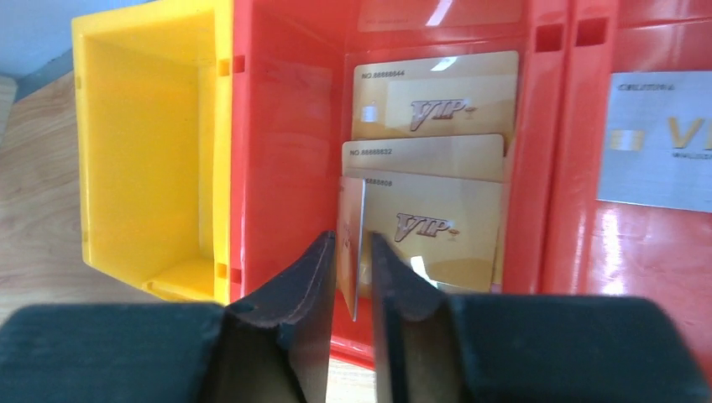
- Which direction in the image, down or up, should the tan credit card located at x=466, y=157 be moved toward the tan-yellow credit card located at x=438, y=96?
= up
- which way should the tan credit card located at x=466, y=157 move sideways to be horizontally centered in the image? one word please.
= left
- Should a helper move the tan-yellow credit card located at x=438, y=96 left or right, as seen here, to put it in line with the gripper?
= left
